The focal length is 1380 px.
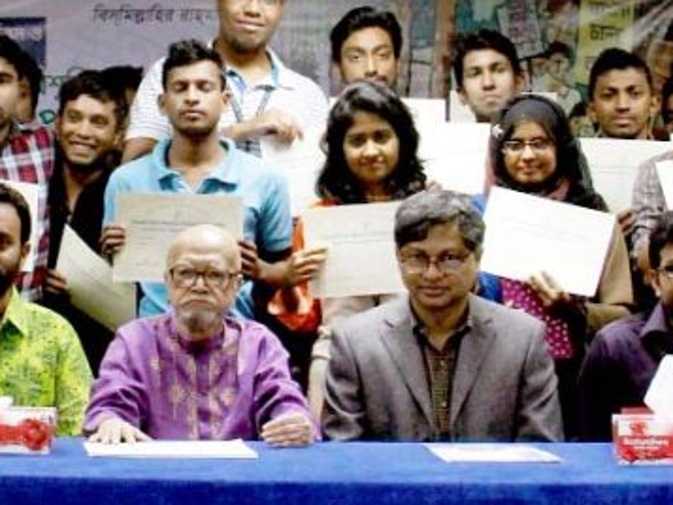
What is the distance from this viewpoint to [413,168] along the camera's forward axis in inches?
168

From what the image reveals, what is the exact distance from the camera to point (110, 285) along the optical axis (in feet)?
14.0

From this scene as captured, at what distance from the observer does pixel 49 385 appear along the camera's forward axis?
143 inches

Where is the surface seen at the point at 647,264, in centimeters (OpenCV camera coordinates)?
(91, 4, 412)

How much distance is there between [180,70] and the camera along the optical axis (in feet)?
14.4

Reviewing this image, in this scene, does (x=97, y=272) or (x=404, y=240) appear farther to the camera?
(x=97, y=272)

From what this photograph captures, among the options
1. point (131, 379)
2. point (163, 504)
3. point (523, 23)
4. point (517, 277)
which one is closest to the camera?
point (163, 504)

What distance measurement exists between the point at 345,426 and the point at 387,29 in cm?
226

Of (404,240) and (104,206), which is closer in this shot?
(404,240)

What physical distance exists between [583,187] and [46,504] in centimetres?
231

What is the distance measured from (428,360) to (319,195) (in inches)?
36.7

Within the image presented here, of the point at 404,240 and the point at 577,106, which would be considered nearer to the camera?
the point at 404,240

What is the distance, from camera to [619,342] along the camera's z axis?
3.76 meters

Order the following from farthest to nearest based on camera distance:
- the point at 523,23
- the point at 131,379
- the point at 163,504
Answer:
1. the point at 523,23
2. the point at 131,379
3. the point at 163,504

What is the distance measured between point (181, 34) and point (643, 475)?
5269 mm

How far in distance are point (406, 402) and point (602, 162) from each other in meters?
1.61

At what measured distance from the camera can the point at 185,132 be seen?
436cm

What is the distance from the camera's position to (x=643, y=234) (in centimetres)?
436

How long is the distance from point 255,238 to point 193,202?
1.37ft

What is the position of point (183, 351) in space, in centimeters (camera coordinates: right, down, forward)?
(-39, 25, 349)

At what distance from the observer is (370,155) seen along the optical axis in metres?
4.21

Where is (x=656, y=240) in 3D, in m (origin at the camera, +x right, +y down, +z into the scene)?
(0.86, -0.03, 3.79)

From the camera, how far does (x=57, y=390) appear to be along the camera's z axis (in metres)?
3.64
